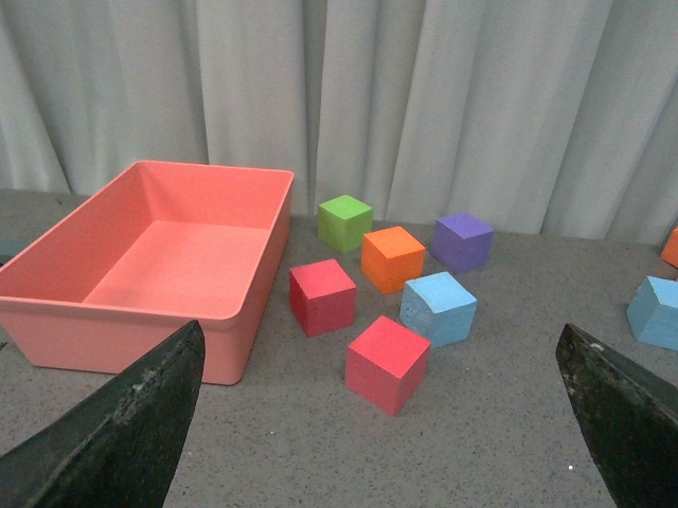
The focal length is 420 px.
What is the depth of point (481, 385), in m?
0.440
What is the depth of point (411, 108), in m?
0.611
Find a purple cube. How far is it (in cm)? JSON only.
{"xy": [462, 238], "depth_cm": 57.8}
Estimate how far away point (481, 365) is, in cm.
46.5
